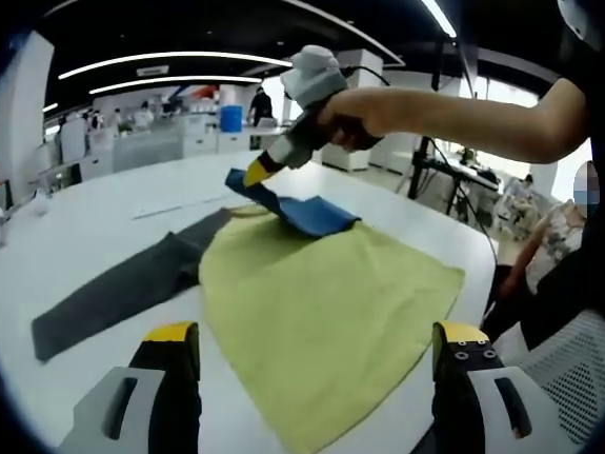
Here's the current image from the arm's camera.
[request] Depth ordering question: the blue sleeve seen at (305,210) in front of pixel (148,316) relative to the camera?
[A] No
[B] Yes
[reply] [A] No
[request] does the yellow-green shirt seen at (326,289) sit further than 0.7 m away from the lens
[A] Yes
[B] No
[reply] [B] No
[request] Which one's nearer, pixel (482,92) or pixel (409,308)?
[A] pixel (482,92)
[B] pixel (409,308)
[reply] [B] pixel (409,308)
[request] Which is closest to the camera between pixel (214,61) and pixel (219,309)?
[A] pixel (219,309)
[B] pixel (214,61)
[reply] [A] pixel (219,309)
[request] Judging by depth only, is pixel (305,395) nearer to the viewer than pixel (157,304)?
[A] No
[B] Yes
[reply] [B] Yes
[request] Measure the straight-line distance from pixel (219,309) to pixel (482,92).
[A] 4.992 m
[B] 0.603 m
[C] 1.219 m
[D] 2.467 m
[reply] [A] 4.992 m
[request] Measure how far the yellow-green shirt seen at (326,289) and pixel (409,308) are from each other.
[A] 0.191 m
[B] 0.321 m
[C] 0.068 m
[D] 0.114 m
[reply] [D] 0.114 m
